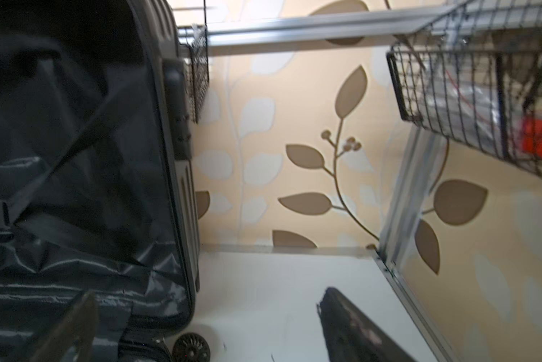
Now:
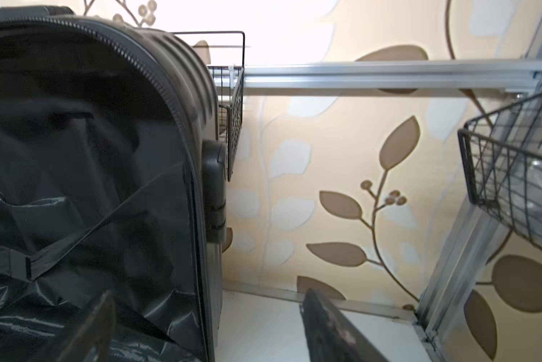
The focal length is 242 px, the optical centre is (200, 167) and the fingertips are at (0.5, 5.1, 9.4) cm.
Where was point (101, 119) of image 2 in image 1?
[68, 59]
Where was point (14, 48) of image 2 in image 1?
out of view
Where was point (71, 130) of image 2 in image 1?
[39, 74]
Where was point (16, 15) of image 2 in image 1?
out of view
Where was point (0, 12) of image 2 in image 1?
out of view
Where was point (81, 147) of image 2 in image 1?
[51, 90]
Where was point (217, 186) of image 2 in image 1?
[179, 98]
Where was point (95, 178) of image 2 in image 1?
[67, 125]
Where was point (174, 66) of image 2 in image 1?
out of view
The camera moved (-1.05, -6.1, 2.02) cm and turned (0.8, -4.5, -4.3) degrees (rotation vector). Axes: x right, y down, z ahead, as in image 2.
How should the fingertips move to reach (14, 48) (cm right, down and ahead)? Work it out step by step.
Same point in image 1: out of view, so can't triangulate
Depth ≈ 14.9 cm
Right of the camera ≈ -11.5 cm
Down from the camera ≈ -6.8 cm
Offset = (right, down, depth) − fingertips = (-11.5, -6.8, 14.9) − (0.5, 5.1, 9.4) = (-12.0, -11.9, 5.5) cm
If I closed now, would that point be between the fingertips? no
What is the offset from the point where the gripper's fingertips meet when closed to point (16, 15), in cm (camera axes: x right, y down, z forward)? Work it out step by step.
Same point in image 1: out of view, so can't triangulate
Depth ≈ 11.8 cm
Right of the camera ≈ -9.0 cm
Down from the camera ≈ -6.9 cm
Offset = (right, down, depth) − fingertips = (-9.0, -6.9, 11.8) − (0.5, 5.1, 9.4) = (-9.5, -12.0, 2.4) cm
If I closed now, would that point be between the fingertips? no
